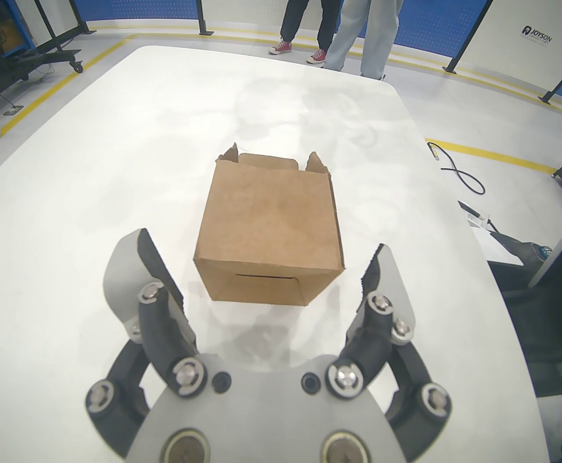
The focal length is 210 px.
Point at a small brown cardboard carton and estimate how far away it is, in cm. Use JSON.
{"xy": [270, 243], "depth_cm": 11.8}
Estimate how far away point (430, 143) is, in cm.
140.8
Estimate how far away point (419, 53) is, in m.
2.28
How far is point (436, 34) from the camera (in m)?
2.09
